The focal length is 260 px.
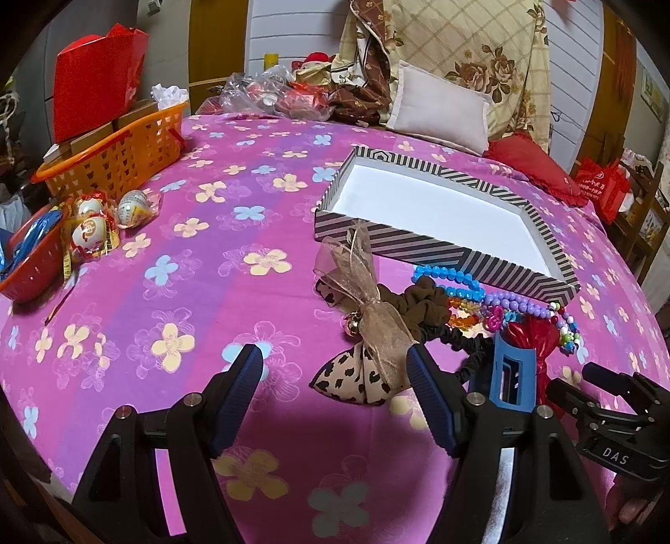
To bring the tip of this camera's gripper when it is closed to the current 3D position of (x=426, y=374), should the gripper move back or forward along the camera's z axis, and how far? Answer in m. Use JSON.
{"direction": "back", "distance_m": 0.042}

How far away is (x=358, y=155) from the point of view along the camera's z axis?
398 millimetres

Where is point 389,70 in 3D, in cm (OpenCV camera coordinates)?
(21.1, -81.3, 73.5)

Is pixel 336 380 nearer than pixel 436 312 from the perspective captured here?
Yes

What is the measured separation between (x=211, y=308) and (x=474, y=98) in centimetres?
118.8

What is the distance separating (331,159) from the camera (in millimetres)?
426

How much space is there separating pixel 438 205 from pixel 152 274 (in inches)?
14.75

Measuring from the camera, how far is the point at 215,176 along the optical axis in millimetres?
356

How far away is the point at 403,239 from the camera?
0.773 ft

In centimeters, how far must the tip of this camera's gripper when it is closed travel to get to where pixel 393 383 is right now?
4.1

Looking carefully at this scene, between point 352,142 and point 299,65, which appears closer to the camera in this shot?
point 352,142

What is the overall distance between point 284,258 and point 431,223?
0.192 meters

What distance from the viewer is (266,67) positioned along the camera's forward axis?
0.826 metres

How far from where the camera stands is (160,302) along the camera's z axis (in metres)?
0.190

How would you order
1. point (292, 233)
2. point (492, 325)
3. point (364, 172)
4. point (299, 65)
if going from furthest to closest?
point (299, 65)
point (364, 172)
point (292, 233)
point (492, 325)

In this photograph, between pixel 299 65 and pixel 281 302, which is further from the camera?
pixel 299 65

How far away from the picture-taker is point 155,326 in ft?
0.570

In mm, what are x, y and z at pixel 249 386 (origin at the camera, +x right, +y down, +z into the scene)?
(-35, 43, 95)

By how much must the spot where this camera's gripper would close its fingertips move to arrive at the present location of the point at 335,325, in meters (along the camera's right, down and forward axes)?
(0.001, 0.000, 0.066)

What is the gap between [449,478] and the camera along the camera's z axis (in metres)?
0.119

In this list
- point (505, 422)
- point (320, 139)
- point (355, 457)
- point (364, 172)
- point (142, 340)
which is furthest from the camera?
point (320, 139)

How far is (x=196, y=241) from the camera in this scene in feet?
0.813

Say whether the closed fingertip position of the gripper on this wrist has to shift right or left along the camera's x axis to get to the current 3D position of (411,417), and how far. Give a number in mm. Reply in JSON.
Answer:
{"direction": "right", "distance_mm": 51}

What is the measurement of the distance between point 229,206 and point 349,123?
2.329 ft

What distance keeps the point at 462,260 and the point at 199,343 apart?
24.5 centimetres

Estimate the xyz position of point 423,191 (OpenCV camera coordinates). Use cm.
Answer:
(13.7, -13.9, 37.0)

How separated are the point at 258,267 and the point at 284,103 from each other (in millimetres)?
775
